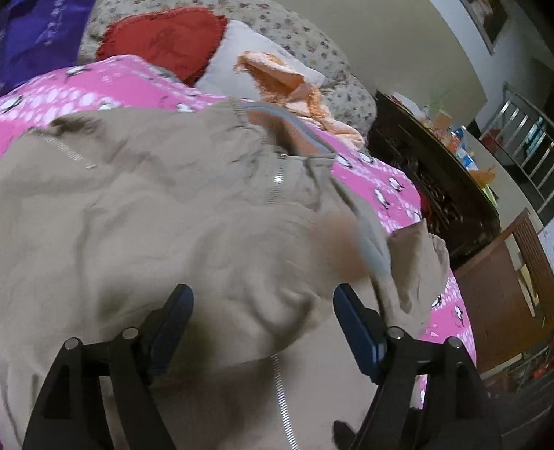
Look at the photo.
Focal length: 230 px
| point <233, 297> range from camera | 17 centimeters |
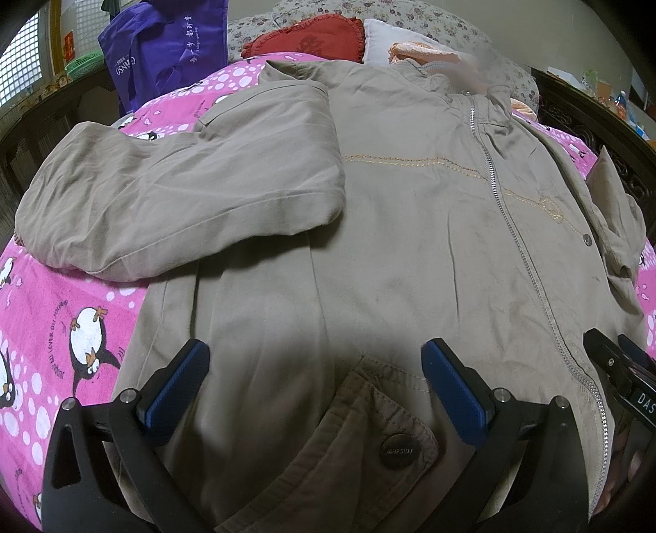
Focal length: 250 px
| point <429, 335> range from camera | 10 centimeters |
